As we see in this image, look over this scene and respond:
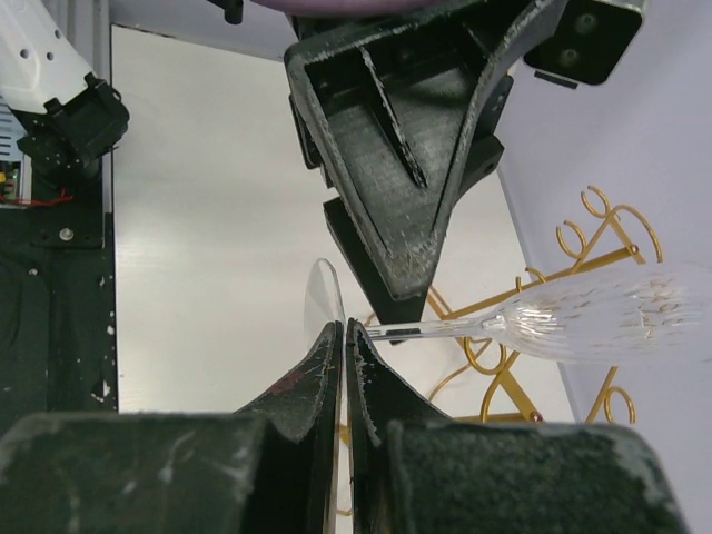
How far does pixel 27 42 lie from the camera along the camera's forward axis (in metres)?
0.356

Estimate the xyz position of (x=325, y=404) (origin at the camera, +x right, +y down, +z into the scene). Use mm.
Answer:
(-6, 25, 82)

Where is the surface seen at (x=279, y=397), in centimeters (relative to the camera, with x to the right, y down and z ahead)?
(-1.5, 2.4, 8.3)

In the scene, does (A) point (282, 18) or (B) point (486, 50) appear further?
(A) point (282, 18)

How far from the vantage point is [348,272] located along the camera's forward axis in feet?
2.139

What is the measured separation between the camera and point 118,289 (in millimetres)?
500

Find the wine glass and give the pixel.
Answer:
(606, 323)

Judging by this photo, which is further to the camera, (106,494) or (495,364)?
(495,364)

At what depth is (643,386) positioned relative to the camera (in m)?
0.694

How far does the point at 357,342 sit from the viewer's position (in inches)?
4.69

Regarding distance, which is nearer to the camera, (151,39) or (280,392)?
(280,392)

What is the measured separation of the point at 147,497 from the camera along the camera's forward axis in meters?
0.030

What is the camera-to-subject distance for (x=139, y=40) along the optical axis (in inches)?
24.79

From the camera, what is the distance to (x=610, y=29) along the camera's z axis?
0.183m

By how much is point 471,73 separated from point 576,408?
2.596 feet

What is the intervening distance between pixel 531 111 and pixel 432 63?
2.730 ft

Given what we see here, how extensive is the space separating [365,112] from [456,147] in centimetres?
3.2

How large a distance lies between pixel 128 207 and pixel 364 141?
0.489 metres
